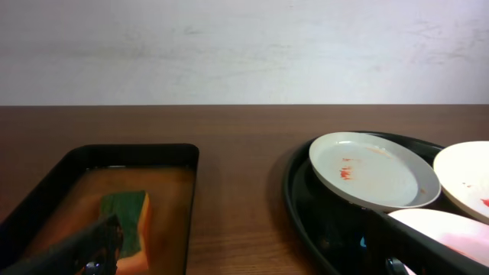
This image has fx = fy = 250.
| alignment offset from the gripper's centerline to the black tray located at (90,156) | 230 millimeters left / 115 millimeters down |
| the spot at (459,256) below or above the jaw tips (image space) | below |
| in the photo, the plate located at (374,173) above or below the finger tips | above |
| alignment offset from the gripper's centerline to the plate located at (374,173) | 207 millimeters right / 152 millimeters down |
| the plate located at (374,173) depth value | 395 millimeters |
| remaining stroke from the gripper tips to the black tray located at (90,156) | 246 millimeters |
